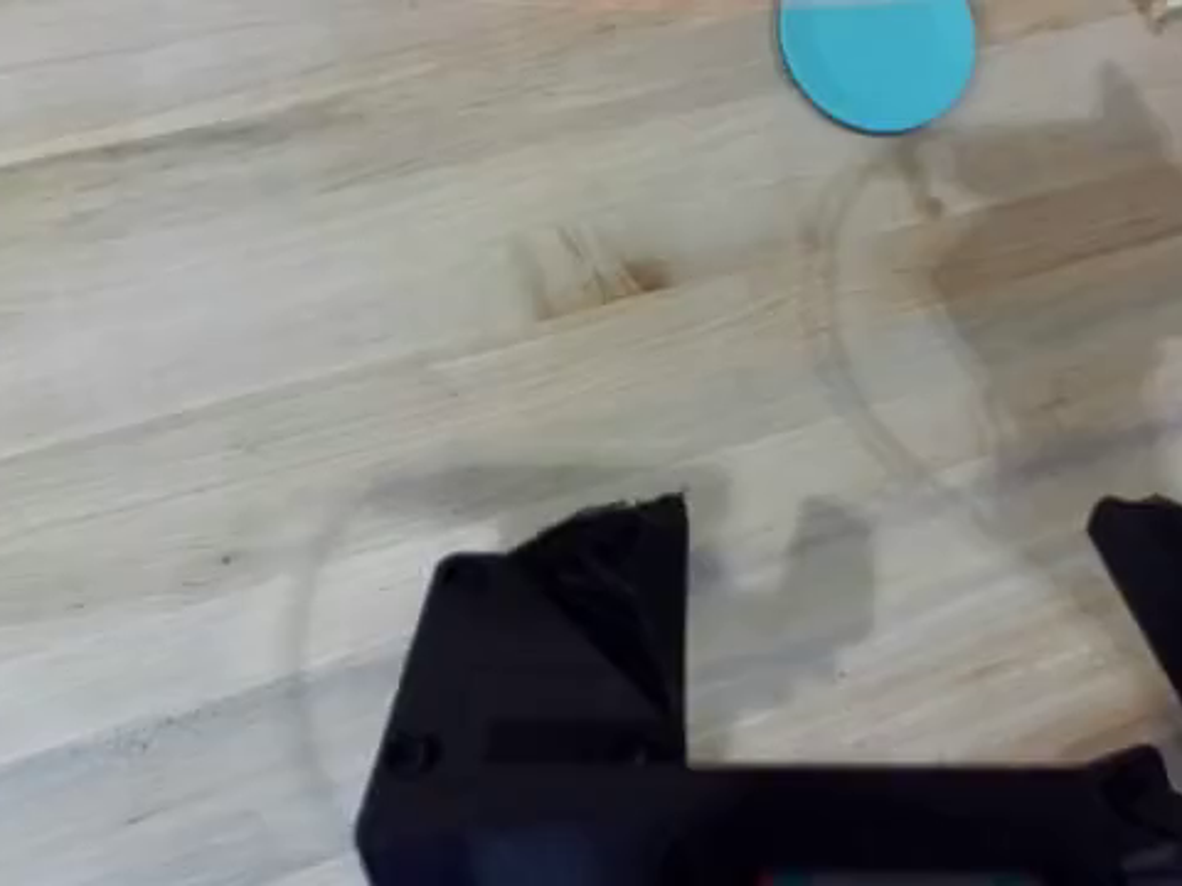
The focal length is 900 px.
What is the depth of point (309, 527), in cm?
44.3
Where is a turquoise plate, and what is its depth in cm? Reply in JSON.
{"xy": [880, 57], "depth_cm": 50.7}
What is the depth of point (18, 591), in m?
0.421
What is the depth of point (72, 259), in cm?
43.6
